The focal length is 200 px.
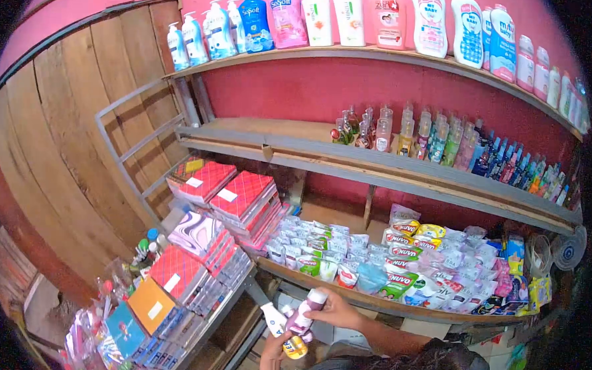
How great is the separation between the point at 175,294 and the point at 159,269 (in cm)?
14.6

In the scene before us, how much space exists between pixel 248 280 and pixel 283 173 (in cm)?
57.3

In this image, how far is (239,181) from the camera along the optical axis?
2.963 ft

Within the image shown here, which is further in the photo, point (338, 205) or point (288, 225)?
point (338, 205)

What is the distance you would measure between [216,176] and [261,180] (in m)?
0.216

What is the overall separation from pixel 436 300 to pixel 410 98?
757mm

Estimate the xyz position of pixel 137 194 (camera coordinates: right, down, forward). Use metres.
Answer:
(-0.818, 0.056, 0.817)

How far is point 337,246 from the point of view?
76.0cm

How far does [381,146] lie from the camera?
576mm

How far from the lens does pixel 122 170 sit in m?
0.734

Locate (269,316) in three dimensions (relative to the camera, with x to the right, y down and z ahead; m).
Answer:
(-0.063, 0.331, 0.430)

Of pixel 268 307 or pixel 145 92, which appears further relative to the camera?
pixel 145 92

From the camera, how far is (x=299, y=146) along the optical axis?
643 mm

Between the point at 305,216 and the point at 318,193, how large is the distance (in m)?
0.153

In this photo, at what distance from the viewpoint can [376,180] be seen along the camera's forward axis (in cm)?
56.7

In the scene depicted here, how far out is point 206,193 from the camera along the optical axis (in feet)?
2.581

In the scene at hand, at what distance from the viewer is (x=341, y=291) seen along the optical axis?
0.744m

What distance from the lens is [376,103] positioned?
71.0 centimetres

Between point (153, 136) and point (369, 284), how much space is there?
1.210 metres

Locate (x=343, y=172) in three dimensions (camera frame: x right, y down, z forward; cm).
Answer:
(14.6, -3.9, 60.9)
